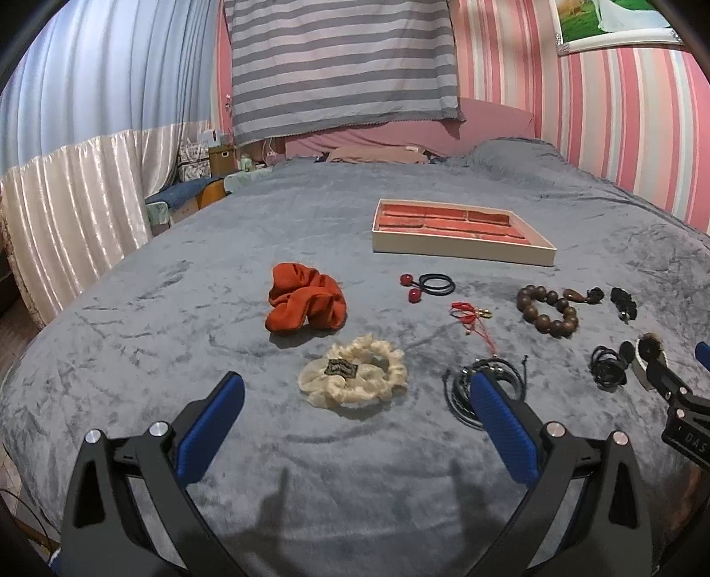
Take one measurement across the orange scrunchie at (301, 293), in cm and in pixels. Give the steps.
Real size ~ 8.2 cm
Edge pixels: (268, 297), (343, 297)
Size in pixels = 343 - 268 = 75 px
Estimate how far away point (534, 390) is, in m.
0.196
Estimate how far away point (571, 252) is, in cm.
44.6
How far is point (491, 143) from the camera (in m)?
1.518
